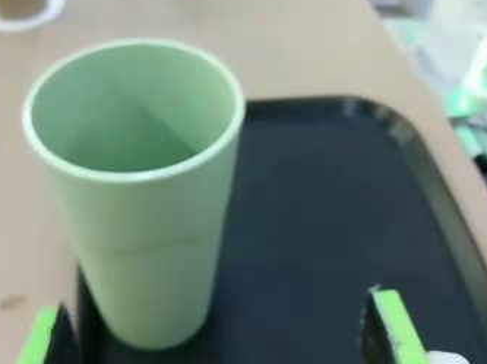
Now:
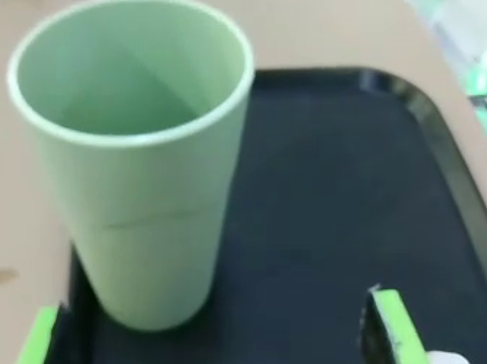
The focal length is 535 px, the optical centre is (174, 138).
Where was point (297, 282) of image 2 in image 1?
[289, 301]
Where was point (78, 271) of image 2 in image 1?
[85, 294]
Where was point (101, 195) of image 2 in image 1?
[112, 225]
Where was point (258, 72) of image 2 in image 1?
[248, 103]
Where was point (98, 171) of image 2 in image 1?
[110, 205]
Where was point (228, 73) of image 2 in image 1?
[222, 113]
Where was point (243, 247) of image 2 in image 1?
[238, 270]
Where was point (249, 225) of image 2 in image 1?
[243, 249]
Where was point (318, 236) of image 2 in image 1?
[307, 257]
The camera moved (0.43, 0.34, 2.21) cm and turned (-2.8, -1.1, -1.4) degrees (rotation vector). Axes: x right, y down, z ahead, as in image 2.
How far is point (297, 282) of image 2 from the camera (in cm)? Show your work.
Same point in image 1: (289, 301)
Lens distortion: too large to triangulate
Depth ≈ 29.0 cm
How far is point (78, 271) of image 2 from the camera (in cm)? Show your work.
Same point in image 1: (85, 294)
Lens distortion: too large to triangulate
Depth ≈ 29.4 cm
